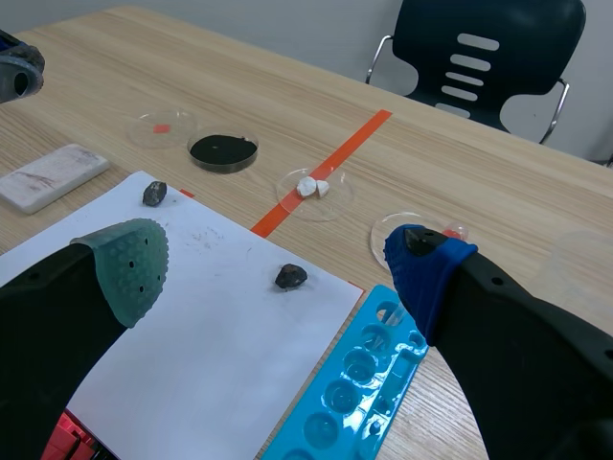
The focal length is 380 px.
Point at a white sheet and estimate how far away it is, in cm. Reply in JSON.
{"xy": [198, 382], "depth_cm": 28.6}
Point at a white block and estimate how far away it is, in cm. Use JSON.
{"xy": [36, 184], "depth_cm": 40.1}
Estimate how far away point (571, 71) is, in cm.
103.7
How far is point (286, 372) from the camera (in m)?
0.296
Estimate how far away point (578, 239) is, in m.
0.404
